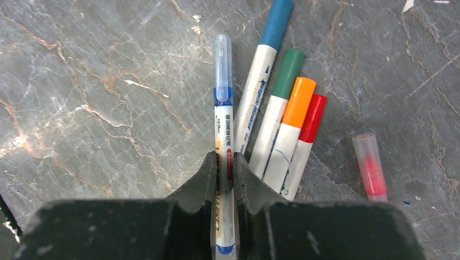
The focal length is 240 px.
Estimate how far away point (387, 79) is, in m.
0.145
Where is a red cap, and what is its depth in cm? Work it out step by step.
Position in the image: (318, 101)
Endpoints: (305, 142), (320, 95)
Span in pixels = √((320 − 305)² + (142 − 95)²) = 49 px
True span ≈ 3.0 cm
Depth = focal length × true span ÷ span in pixels = 240 × 3.0 ÷ 49 = 14.7 cm
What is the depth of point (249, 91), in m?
0.148
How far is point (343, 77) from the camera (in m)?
0.148
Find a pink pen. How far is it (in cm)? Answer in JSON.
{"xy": [364, 140], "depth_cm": 14.3}
